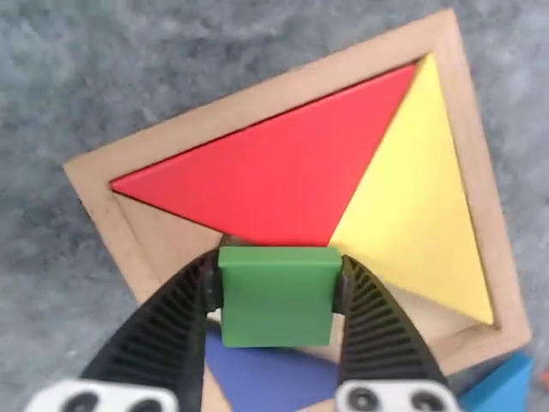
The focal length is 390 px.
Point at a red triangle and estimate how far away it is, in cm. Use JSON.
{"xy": [275, 182], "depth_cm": 11.7}
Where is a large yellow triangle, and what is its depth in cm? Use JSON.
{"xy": [405, 225], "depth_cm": 12.5}
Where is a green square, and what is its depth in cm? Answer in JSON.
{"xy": [277, 287], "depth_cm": 11.5}
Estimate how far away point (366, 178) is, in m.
0.120
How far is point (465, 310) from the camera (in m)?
0.136
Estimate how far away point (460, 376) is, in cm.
15.4
